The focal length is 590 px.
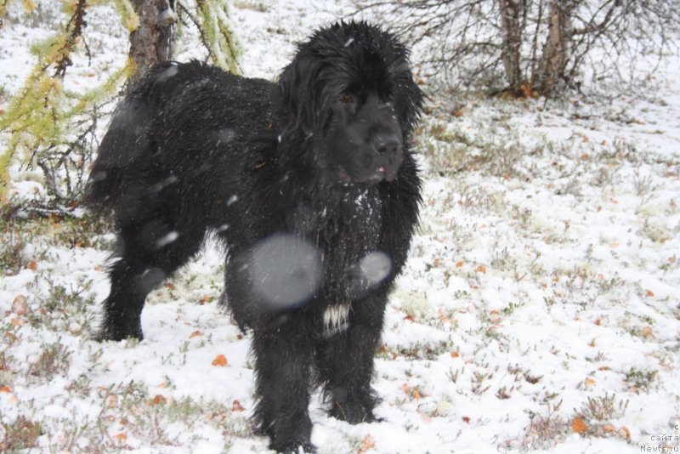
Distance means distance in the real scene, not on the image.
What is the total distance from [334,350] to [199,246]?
1.47 m

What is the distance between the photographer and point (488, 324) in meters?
4.77

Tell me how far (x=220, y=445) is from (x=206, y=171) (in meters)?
1.71

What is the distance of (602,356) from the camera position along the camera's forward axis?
4352 mm

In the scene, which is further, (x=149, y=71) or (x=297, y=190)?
(x=149, y=71)

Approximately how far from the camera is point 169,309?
4.85 m

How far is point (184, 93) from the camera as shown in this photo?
4.08 metres

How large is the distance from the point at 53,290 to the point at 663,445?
434cm

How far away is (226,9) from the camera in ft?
18.7

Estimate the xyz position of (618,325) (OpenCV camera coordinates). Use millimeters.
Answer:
(2316, 817, 4867)

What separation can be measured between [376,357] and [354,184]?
1.71 meters

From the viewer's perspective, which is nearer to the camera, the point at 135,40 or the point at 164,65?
the point at 164,65

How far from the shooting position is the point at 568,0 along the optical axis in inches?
419

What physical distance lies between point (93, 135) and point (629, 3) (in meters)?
8.67

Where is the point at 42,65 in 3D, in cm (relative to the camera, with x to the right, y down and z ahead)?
(-226, -122, 444)

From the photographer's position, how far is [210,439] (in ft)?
10.1

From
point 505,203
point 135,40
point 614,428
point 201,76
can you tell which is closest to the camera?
point 614,428

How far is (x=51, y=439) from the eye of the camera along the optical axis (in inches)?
110

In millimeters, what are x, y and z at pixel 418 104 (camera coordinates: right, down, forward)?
(442, -691, 3289)

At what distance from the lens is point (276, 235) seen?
3121 millimetres

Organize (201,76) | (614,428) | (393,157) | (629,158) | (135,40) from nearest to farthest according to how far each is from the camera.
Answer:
1. (393,157)
2. (614,428)
3. (201,76)
4. (135,40)
5. (629,158)

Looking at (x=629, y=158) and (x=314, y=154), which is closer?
(x=314, y=154)

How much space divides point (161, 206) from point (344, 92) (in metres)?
1.86
